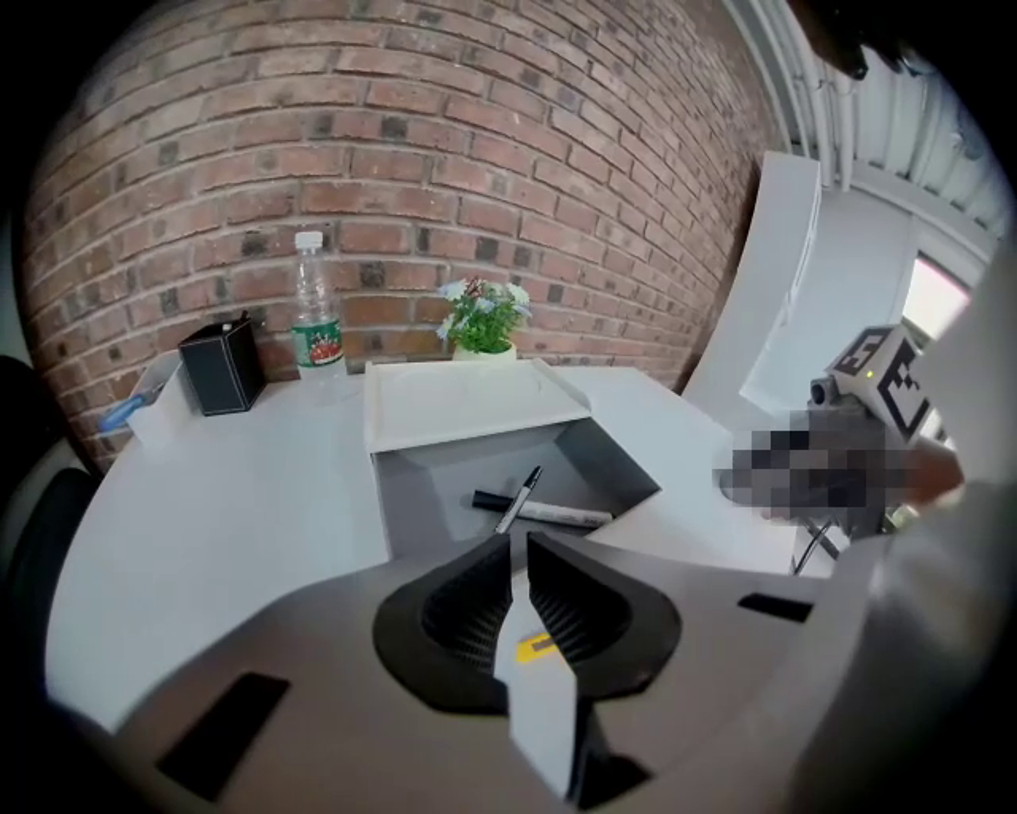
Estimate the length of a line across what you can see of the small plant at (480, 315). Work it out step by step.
Physical size: about 11.0 cm
Endpoints: (451, 314), (524, 317)
Apparent size = sqrt((524 - 451)^2 + (317 - 314)^2) = 73 px
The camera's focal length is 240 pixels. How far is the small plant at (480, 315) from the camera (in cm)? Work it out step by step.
Depth = focal length * physical size / apparent size = 240 * 11.0 / 73 = 36.2 cm
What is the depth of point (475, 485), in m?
0.237
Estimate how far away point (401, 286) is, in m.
0.356
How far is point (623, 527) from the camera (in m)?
0.234
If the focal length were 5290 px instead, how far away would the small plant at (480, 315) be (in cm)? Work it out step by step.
Depth = focal length * physical size / apparent size = 5290 * 11.0 / 73 = 797.1 cm
